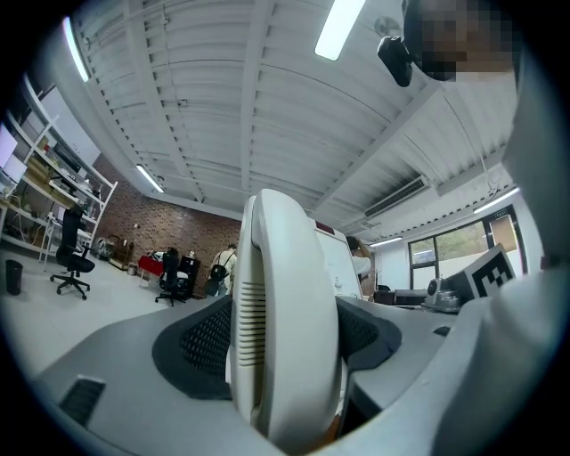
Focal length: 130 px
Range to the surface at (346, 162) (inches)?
The camera is 68.6 inches from the surface at (346, 162).
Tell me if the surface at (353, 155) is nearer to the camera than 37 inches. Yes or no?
no
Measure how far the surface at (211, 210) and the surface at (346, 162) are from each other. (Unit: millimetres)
The distance is about 3419 millimetres.
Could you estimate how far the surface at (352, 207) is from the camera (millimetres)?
2700 millimetres or so.
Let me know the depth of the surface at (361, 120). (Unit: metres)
1.140 metres or so.
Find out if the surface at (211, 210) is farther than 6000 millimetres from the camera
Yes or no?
no
